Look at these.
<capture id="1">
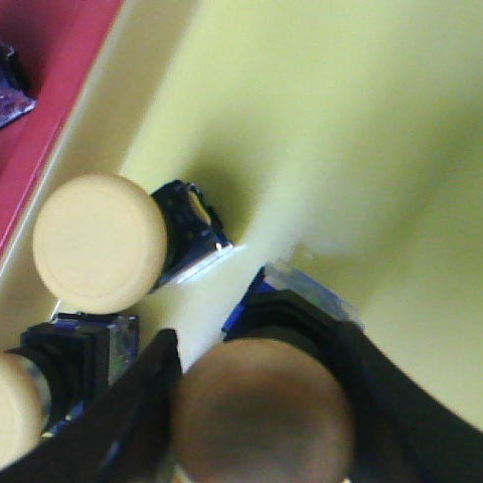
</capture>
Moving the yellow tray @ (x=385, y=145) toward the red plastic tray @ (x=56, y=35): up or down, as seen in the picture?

up

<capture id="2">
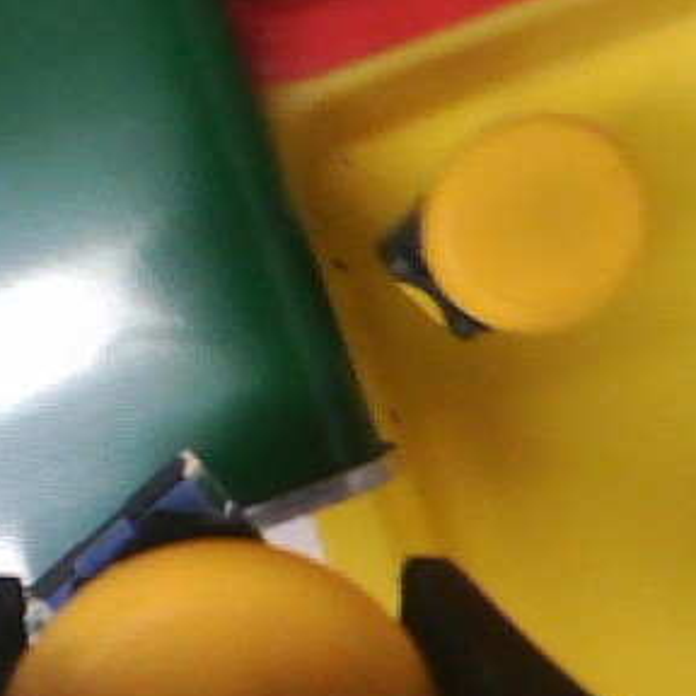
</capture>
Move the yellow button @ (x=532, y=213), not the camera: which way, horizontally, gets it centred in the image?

left

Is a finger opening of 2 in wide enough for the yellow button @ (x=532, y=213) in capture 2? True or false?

true

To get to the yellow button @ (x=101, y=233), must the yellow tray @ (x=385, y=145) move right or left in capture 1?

left

